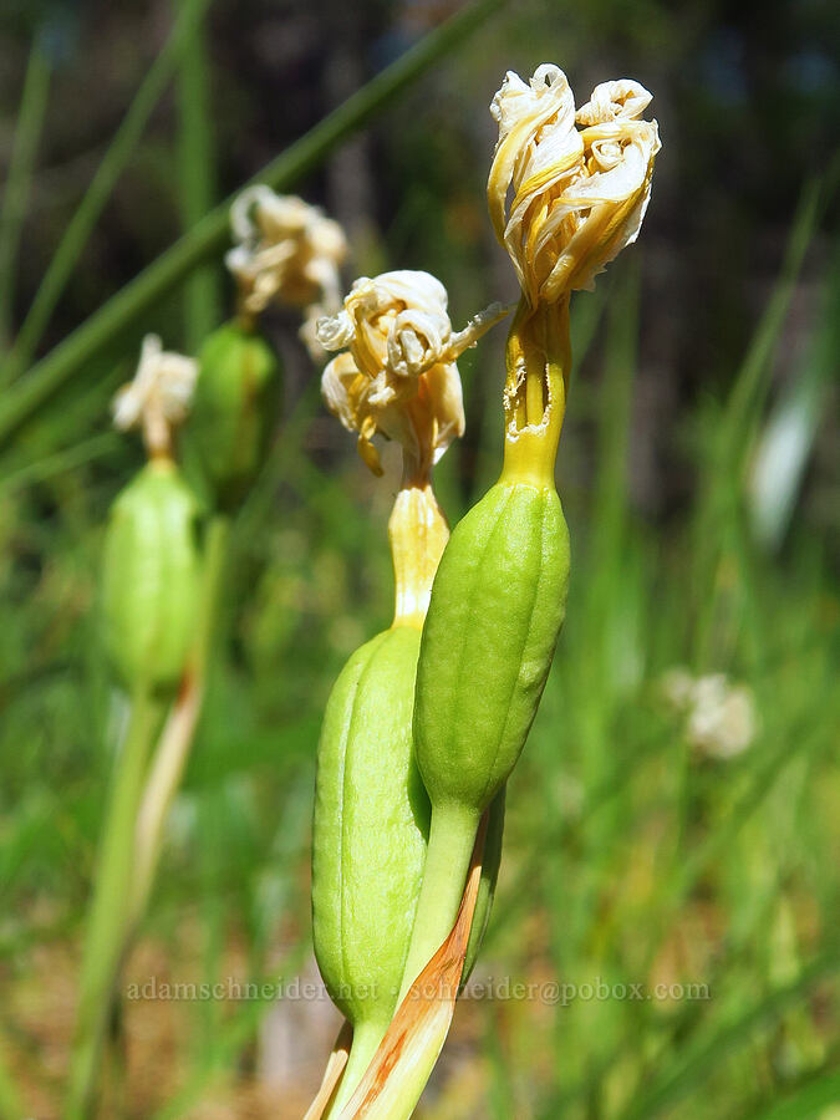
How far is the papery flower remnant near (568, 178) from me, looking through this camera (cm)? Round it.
That's 16 cm.
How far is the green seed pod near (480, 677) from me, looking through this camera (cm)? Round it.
That's 16 cm.
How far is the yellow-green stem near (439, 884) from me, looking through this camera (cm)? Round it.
That's 16 cm.
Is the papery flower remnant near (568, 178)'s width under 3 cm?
Yes.
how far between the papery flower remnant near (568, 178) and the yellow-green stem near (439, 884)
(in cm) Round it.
~6 cm
